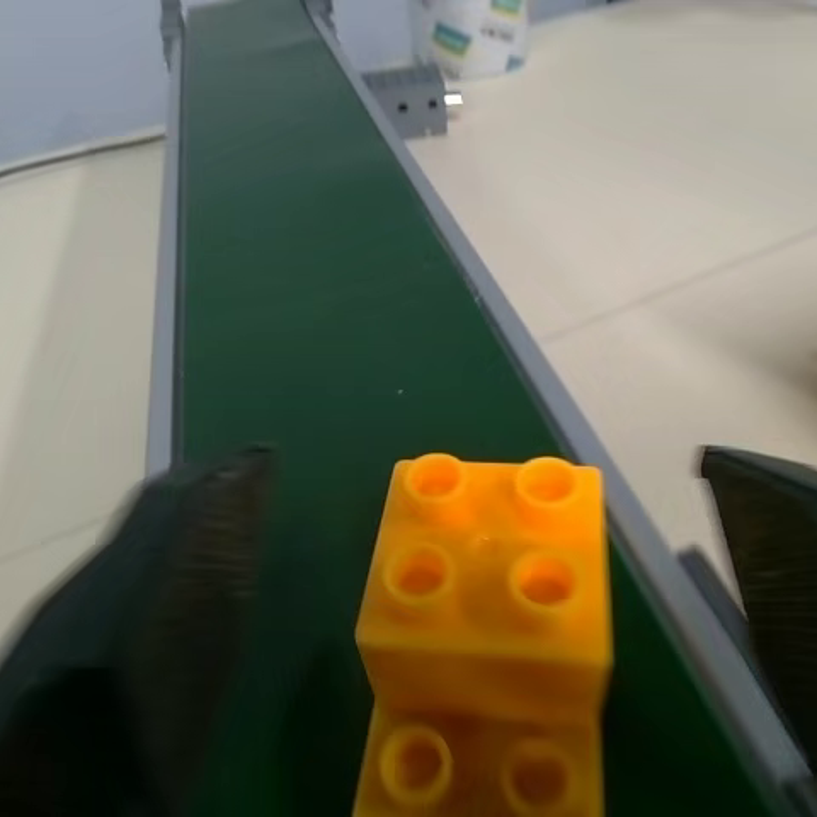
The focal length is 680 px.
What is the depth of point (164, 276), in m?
0.195
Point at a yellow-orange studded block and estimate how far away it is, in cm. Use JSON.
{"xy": [487, 577], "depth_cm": 8.5}
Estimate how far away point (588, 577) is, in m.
0.083
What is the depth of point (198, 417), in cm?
14.8
